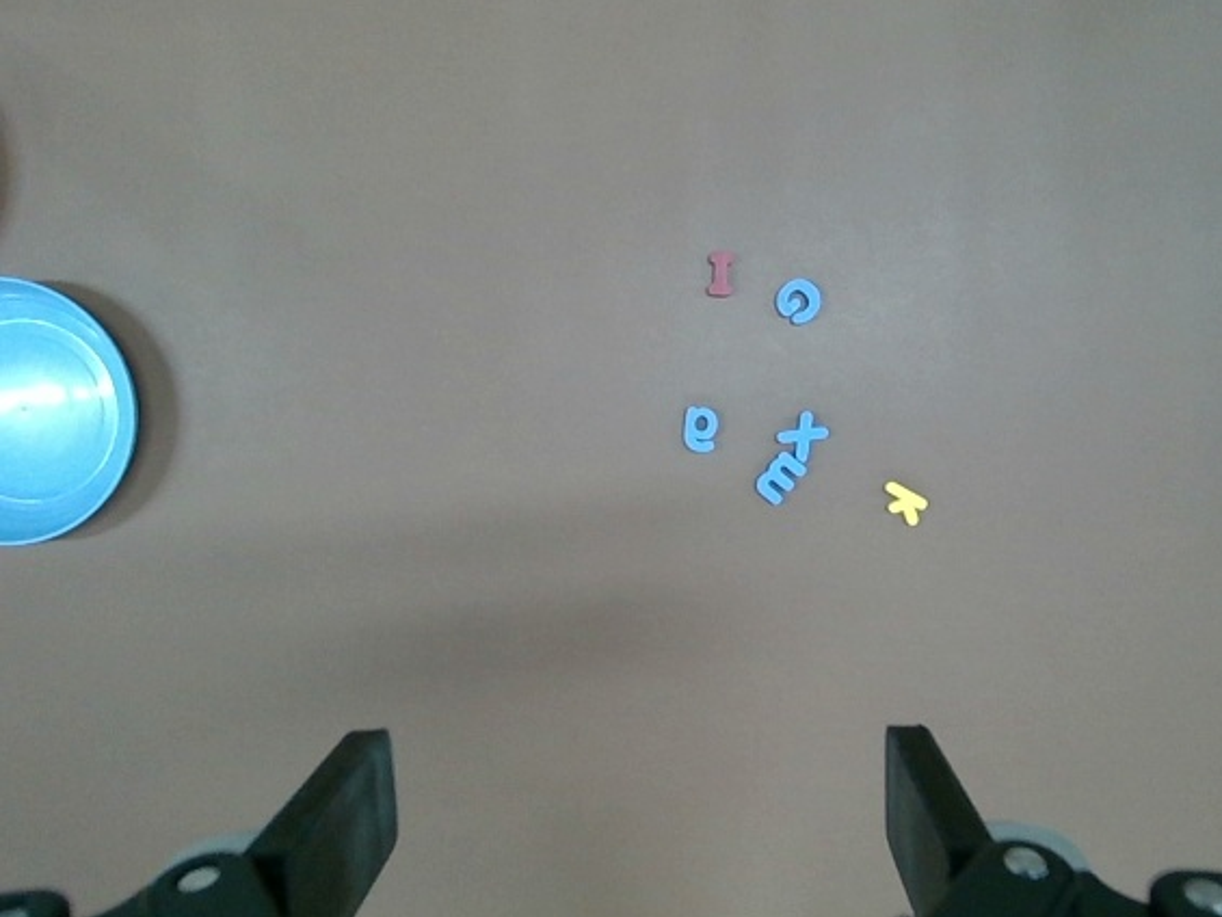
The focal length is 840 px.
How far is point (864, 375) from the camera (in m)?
0.626
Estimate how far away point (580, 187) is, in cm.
62.0
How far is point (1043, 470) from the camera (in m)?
0.628
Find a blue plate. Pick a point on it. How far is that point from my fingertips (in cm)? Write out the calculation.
Where the fingertips would meet: at (641, 740), depth ~ 16.4 cm
Blue plate: at (70, 412), depth ~ 62.7 cm
Ahead = object depth - fingertip depth = 62.7 - 16.4 = 46.3 cm
Right of the fingertips ~ -46.3 cm
Down from the fingertips ~ -7.8 cm
Total distance = sqrt(ahead**2 + right**2 + down**2) = sqrt(46.3**2 + (-46.3)**2 + (-7.8)**2) = 65.9 cm
